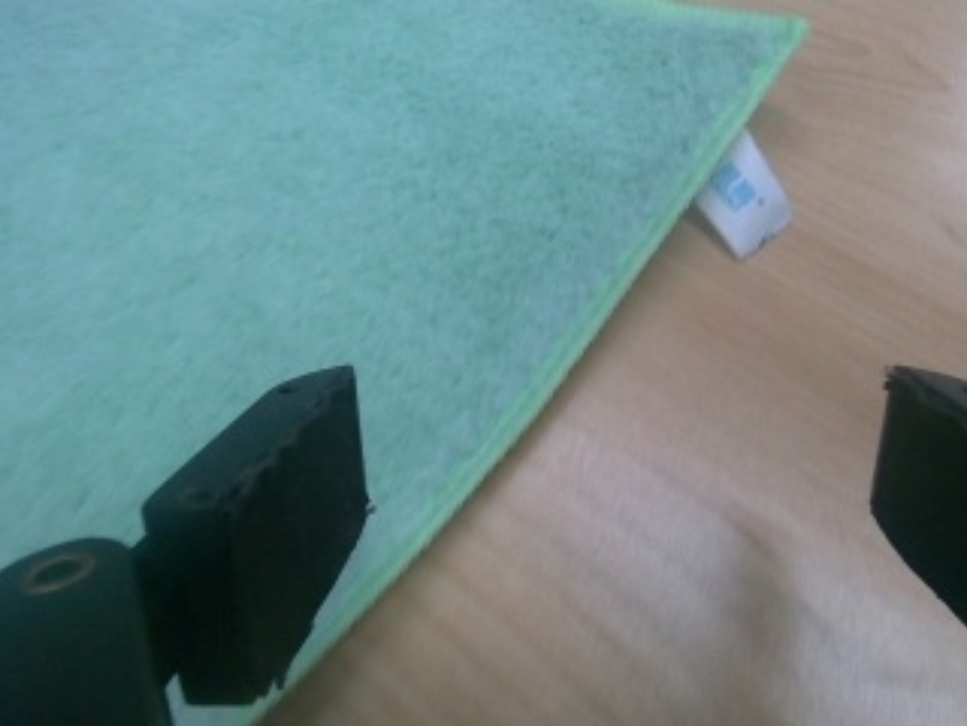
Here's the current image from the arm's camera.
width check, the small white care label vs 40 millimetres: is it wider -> No.
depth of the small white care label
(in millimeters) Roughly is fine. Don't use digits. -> One hundred sixty-eight millimetres.
